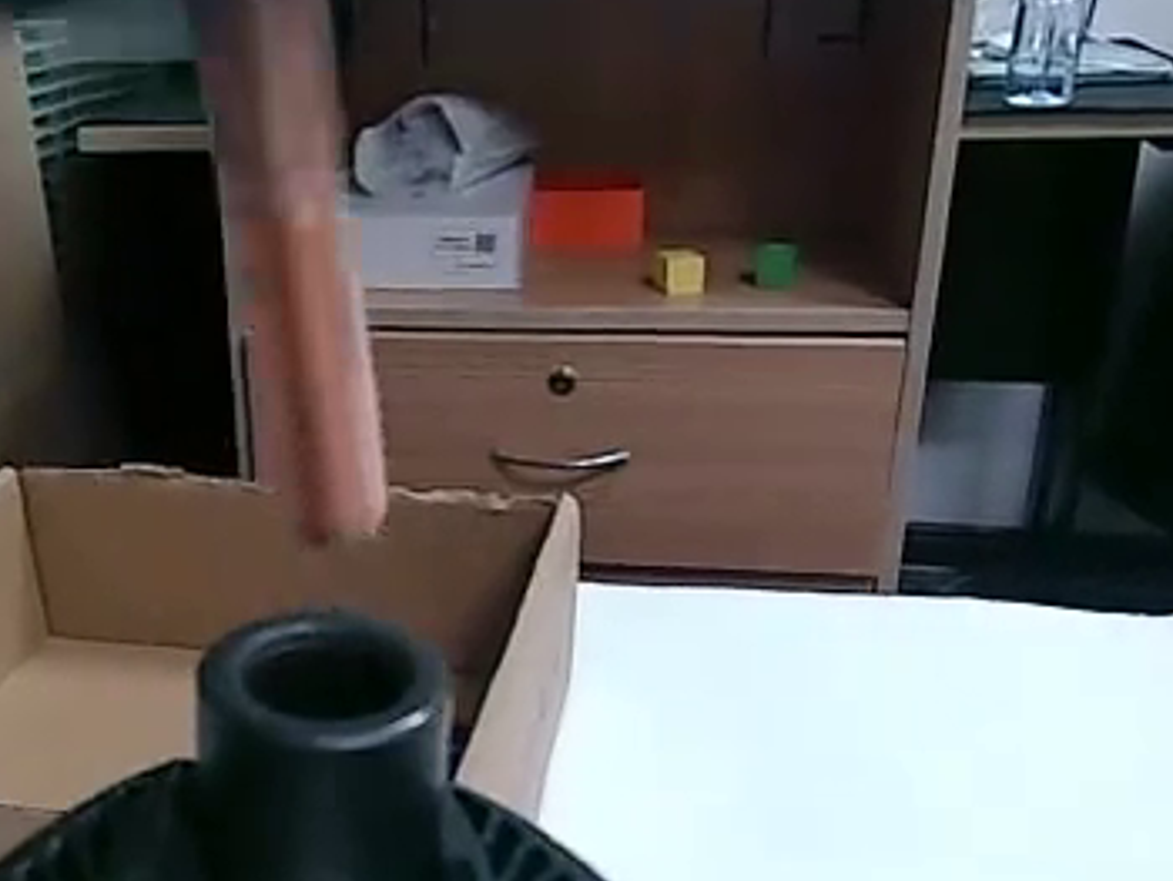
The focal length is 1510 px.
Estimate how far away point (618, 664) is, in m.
0.415
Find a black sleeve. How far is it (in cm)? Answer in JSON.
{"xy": [323, 845], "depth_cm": 12.3}
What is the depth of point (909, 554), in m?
2.290
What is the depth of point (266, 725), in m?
0.121
